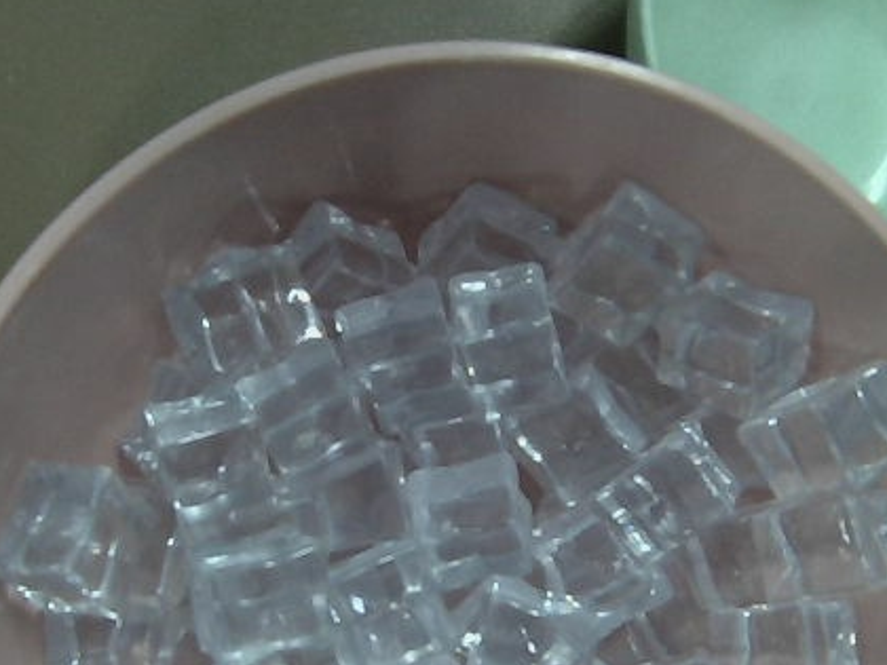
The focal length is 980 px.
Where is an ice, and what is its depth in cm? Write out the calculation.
Location: (731, 338)
Edges: (660, 320), (802, 368)
Size in the image = sqrt((802 - 660)**2 + (368 - 320)**2) = 150 px
Real size ~ 3.1 cm
Distance = focal length * real size / size in the image = 980 * 3.1 / 150 = 20.3 cm
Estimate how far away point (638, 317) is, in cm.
20.6
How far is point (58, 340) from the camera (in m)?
0.18
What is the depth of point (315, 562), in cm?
19.5
